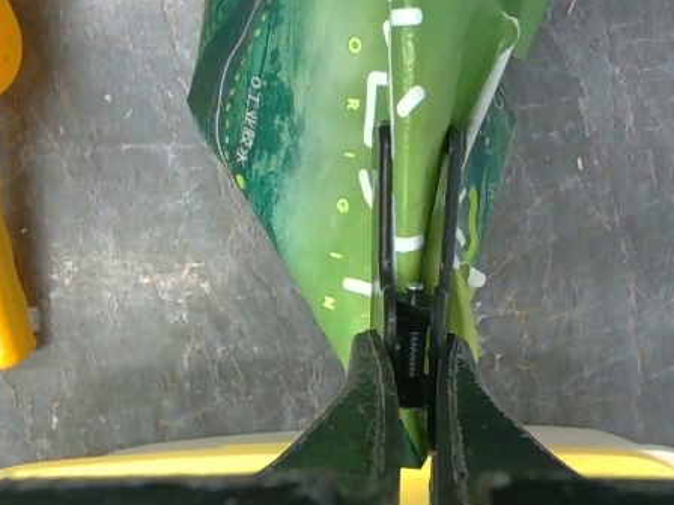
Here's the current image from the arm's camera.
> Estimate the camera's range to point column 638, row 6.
31.8 centimetres
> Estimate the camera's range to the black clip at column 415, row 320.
14.0 centimetres
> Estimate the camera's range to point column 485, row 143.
17.7 centimetres
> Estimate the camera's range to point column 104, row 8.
31.5 centimetres
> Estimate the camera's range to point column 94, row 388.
34.1 centimetres
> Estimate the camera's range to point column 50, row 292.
33.3 centimetres
